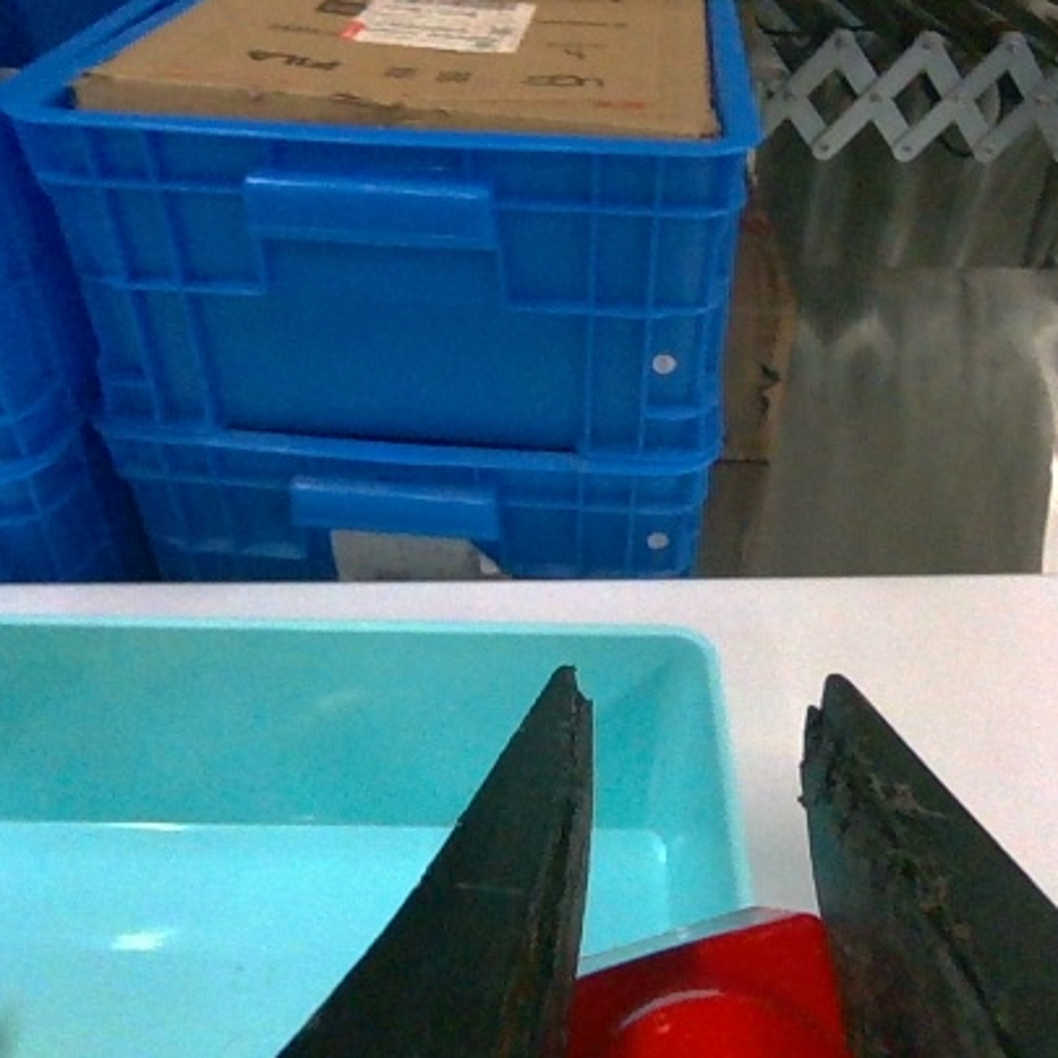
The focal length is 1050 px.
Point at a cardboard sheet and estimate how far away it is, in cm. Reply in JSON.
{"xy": [411, 27], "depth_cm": 60.3}
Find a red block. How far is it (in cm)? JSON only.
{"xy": [714, 1004], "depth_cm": 8.8}
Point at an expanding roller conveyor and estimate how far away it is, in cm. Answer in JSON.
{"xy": [1001, 79], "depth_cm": 120.9}
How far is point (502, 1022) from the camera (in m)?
0.06
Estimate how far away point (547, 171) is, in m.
0.44
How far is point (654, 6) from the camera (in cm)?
66.4
